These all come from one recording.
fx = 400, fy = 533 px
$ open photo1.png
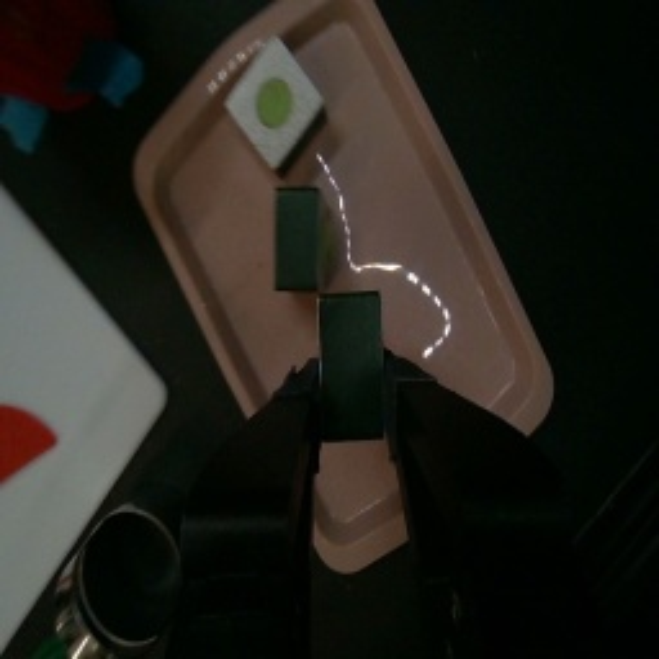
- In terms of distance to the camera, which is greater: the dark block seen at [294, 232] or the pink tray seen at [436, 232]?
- Looking at the dark block seen at [294, 232] and the pink tray seen at [436, 232], the one further back is the pink tray.
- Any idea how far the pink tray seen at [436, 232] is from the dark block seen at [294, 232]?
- The pink tray seen at [436, 232] and the dark block seen at [294, 232] sit about 8.3 cm from each other.
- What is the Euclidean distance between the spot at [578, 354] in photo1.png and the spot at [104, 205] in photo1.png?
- The distance from the spot at [578, 354] in photo1.png to the spot at [104, 205] in photo1.png is 27.3 cm.
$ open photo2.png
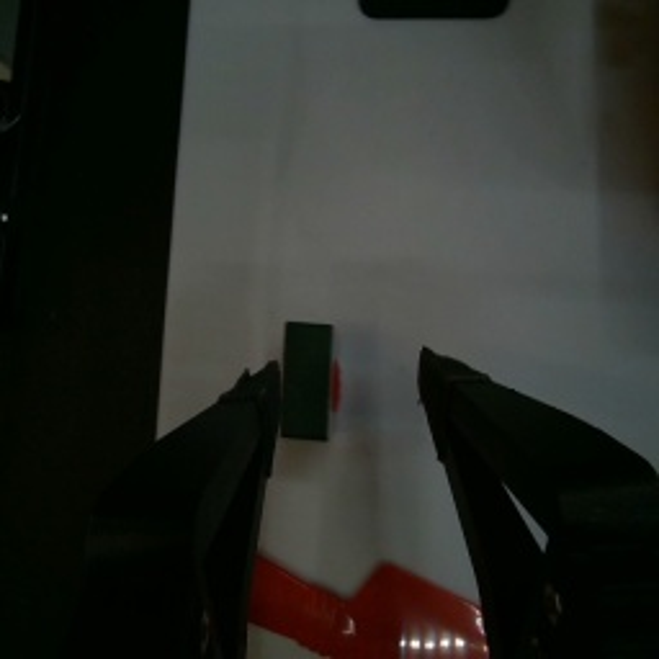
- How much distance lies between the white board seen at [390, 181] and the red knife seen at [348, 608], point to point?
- The actual distance between the white board seen at [390, 181] and the red knife seen at [348, 608] is close to 15.9 cm.
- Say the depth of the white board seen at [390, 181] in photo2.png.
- In camera coordinates, the white board seen at [390, 181] in photo2.png has a depth of 20.8 cm.
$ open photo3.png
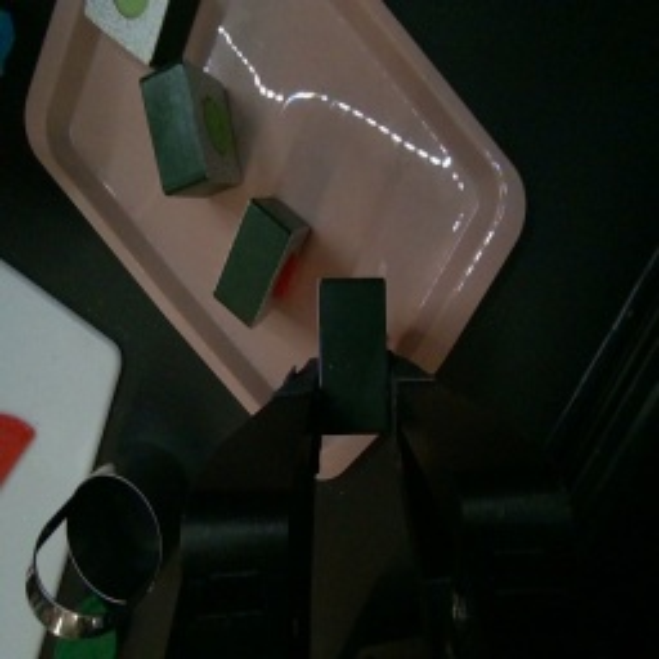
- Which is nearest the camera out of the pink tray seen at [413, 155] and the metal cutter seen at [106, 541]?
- Of the pink tray seen at [413, 155] and the metal cutter seen at [106, 541], the one in front from the camera's view is the pink tray.
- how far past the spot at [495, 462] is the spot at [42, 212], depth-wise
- The depth gap between the spot at [495, 462] and the farther spot at [42, 212] is 14.0 cm.
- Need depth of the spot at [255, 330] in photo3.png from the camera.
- The spot at [255, 330] in photo3.png appears at a camera distance of 20.7 cm.
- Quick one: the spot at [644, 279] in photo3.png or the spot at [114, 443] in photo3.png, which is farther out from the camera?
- Comparing the spot at [644, 279] in photo3.png and the spot at [114, 443] in photo3.png, the more distant object is the spot at [114, 443] in photo3.png.
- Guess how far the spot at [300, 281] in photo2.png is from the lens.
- The scene depth at the spot at [300, 281] in photo2.png is 20.7 cm.
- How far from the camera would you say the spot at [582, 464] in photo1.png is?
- From where the picture was taken, the spot at [582, 464] in photo1.png is about 22.2 cm away.
